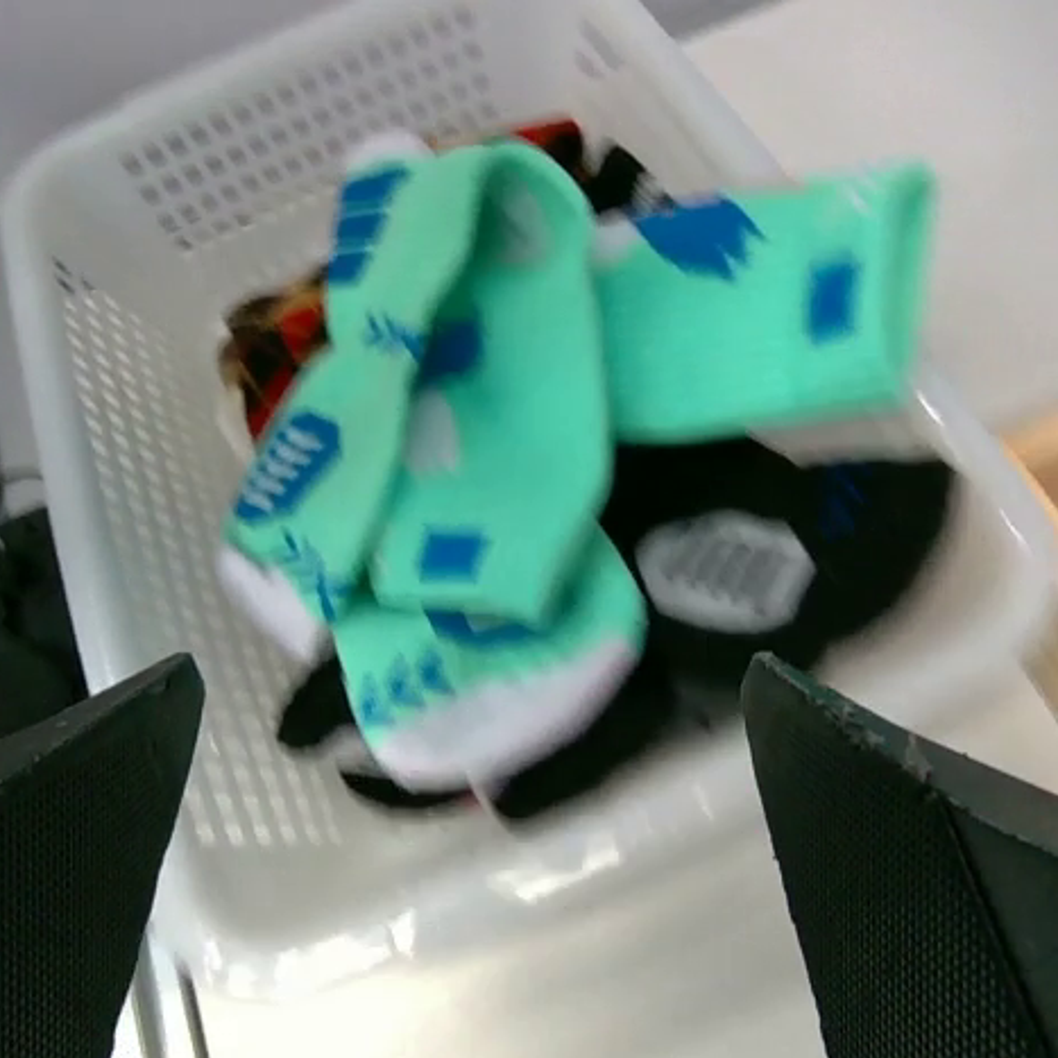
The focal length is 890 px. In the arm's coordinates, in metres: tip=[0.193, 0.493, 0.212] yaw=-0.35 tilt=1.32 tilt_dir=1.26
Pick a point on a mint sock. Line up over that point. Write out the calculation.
Mint sock: pixel (499, 492)
Where the gripper would land: (526, 781)
Error right in the picture ≈ -0.007 m
Error up in the picture ≈ 0.089 m
Picture right, in the arm's axes = (cos(yaw), sin(yaw)) = (cos(-0.35), sin(-0.35)) = (0.939, -0.343)
Picture up, in the arm's axes = (-sin(yaw), cos(yaw)) = (0.343, 0.939)
Move = error right · picture right + error up · picture up = -0.007 · (0.939, -0.343) + 0.089 · (0.343, 0.939) = (0.024, 0.086) m
New position = tip + move = (0.193, 0.493) + (0.024, 0.086) = (0.217, 0.579) m
Length of the move = √(0.024² + 0.086²) = 0.089 m
Lined up to begin with (within 0.02 m)? 0.089 ≥ 0.02, so no
